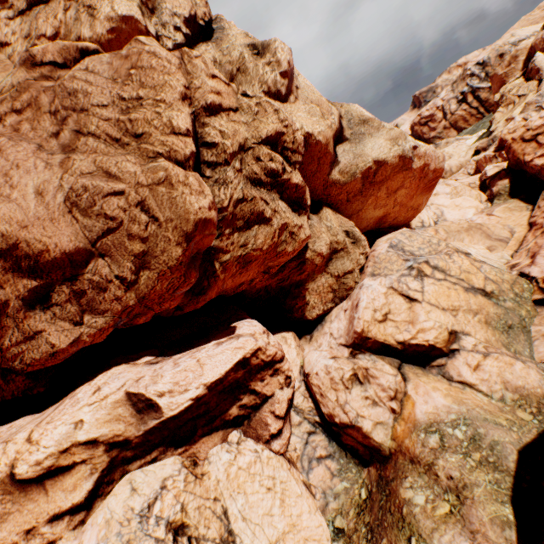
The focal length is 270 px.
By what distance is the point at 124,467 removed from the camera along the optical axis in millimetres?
8320

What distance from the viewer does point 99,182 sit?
22.9 feet

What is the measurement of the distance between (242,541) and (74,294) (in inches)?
368

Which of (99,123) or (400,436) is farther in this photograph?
(400,436)

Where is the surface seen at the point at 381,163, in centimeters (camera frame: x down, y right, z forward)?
(-515, 520, 1294)

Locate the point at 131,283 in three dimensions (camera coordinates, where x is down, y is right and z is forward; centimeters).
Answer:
(33, -410, 792)

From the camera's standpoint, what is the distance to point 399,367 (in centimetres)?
1073

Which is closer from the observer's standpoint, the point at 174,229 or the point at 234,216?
the point at 174,229

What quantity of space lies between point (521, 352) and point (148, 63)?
16275 mm

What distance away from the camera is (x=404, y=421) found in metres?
9.41

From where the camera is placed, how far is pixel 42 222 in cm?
689

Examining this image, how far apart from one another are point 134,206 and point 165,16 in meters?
11.3

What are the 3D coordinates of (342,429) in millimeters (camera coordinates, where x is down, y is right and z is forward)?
(6245, 2778, 10773)

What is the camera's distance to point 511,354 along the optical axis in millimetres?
9273

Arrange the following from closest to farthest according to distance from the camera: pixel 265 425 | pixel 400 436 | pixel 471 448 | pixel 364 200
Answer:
pixel 471 448, pixel 400 436, pixel 265 425, pixel 364 200

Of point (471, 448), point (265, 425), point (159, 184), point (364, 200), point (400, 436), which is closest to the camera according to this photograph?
point (159, 184)

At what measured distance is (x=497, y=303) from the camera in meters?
11.2

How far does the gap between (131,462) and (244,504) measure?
409cm

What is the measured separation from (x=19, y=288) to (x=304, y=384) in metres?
11.0

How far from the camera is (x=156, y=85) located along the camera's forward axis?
7.86 m

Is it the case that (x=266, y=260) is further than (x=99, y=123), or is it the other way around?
(x=266, y=260)

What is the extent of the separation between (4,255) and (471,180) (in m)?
29.4

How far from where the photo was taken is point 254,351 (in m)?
10.1
